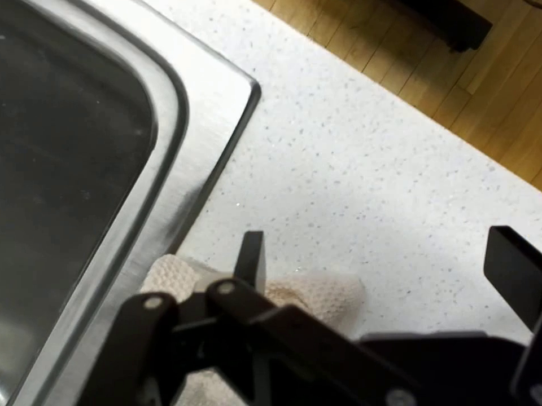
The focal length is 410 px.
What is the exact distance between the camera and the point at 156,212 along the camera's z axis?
0.30 meters

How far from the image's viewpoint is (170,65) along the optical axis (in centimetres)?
28.4

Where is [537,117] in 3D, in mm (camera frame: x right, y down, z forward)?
(705, -228, 1053)

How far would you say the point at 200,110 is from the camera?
287 mm

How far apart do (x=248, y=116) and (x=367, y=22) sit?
35.21 inches

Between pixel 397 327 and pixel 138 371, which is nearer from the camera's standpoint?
pixel 138 371

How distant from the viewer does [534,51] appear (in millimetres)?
1020

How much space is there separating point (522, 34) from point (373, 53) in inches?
14.88

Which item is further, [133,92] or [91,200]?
[91,200]

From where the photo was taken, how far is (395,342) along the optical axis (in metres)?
0.09

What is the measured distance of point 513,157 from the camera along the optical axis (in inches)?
42.57

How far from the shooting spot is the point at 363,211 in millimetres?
294

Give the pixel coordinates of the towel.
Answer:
[326, 292]

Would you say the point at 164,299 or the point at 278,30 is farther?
the point at 278,30

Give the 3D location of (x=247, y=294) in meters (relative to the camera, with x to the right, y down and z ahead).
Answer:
(-0.006, 0.025, 0.113)

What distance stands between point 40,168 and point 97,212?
0.225 ft

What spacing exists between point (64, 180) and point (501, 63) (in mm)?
1059

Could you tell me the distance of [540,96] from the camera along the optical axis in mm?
1042
